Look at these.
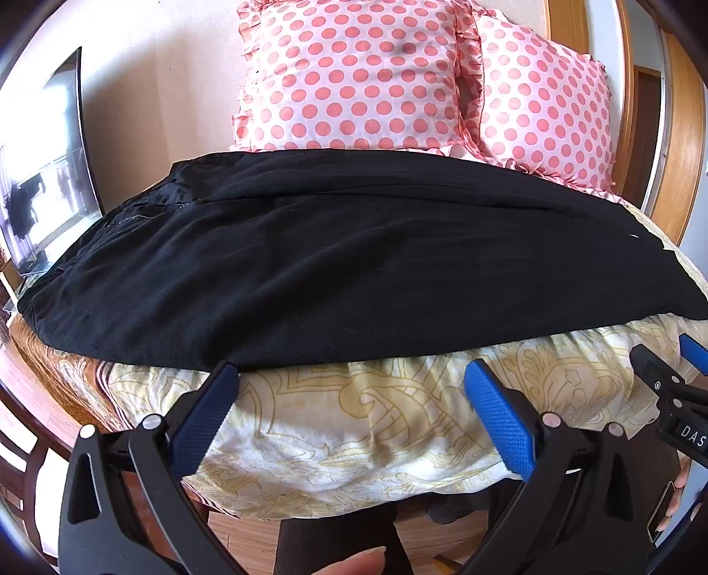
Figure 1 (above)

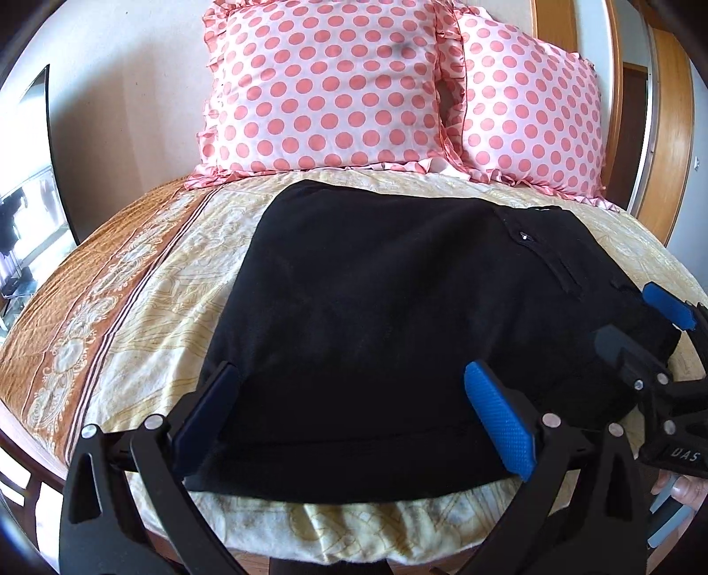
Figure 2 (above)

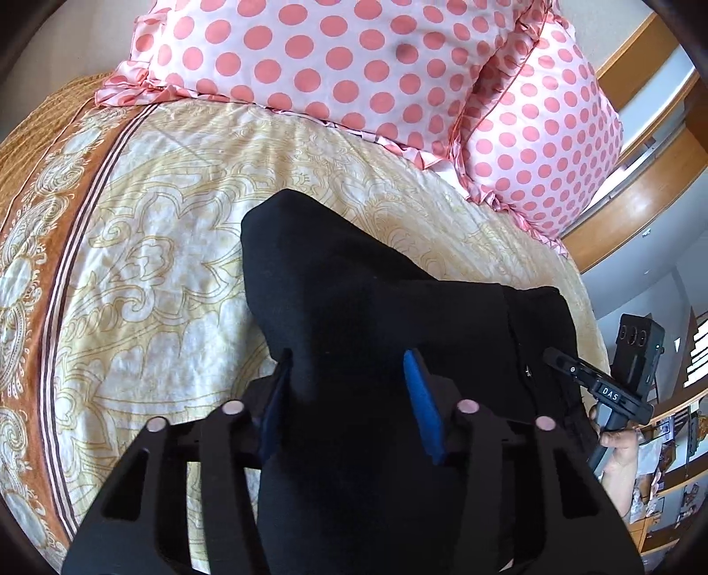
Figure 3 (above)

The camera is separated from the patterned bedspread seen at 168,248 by 14cm.
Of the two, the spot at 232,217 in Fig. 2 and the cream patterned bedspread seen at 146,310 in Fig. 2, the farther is the spot at 232,217 in Fig. 2.
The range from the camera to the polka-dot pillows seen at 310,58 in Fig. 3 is 21cm.
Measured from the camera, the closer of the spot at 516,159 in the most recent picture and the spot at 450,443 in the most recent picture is the spot at 450,443 in the most recent picture.
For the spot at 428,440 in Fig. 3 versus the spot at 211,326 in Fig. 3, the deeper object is the spot at 211,326 in Fig. 3.
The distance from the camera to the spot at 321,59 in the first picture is 38cm.
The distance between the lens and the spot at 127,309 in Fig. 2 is 17cm.
